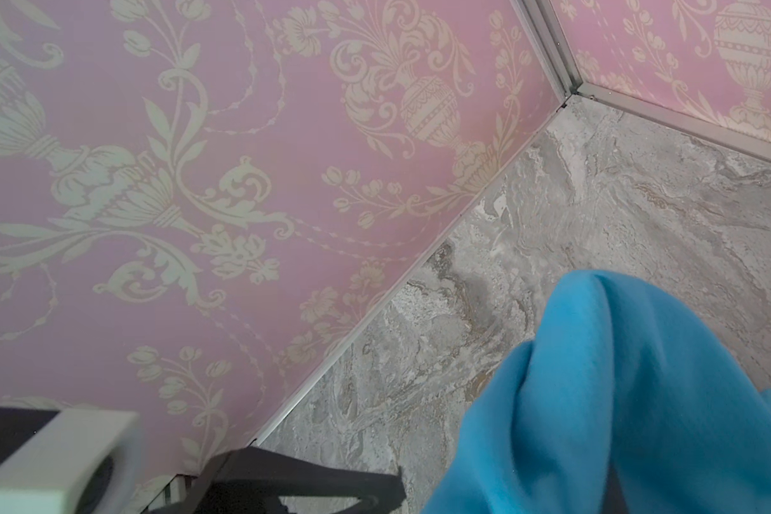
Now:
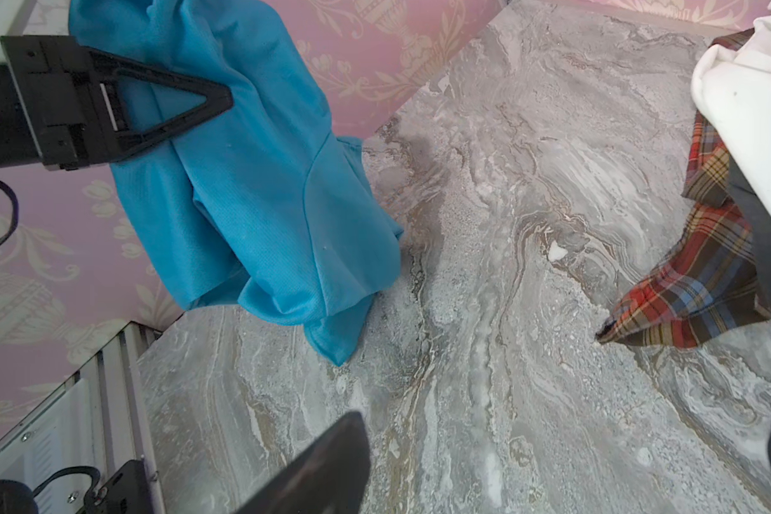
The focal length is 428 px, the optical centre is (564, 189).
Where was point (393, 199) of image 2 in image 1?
[448, 363]
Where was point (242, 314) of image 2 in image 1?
hidden
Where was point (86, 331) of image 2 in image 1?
[131, 493]
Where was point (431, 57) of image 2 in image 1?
[484, 162]
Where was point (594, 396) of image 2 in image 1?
out of view
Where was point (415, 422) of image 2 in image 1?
out of view
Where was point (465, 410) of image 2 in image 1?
out of view
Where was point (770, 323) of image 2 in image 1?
out of view
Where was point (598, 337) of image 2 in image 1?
out of view
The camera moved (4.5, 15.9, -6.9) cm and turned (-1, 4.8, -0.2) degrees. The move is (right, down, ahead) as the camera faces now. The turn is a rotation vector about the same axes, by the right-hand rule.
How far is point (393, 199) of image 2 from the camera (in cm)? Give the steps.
Same point in image 1: (448, 363)
Lens distortion: small, but non-square pixels can throw off triangulation
Depth: about 53.4 cm
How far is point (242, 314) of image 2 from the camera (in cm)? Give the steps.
Same point in image 1: hidden, so can't triangulate
Depth: about 50.5 cm
